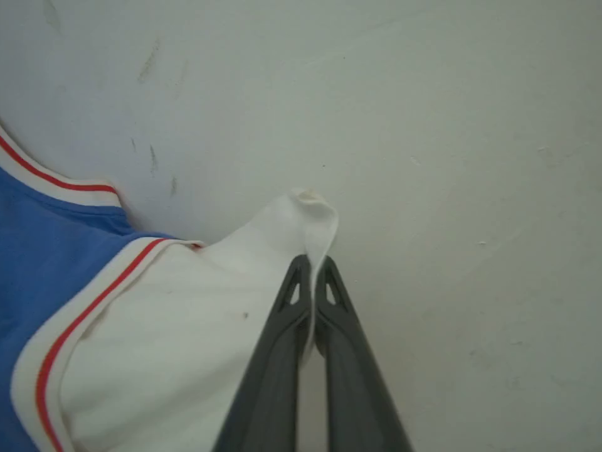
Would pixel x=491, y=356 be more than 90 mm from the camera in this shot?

yep

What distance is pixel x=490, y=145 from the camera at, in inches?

5.6 in

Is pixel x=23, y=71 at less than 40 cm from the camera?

yep

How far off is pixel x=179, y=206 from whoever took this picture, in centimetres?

19.8 cm

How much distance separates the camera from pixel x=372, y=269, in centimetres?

18.9 cm

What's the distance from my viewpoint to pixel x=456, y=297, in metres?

0.186 m

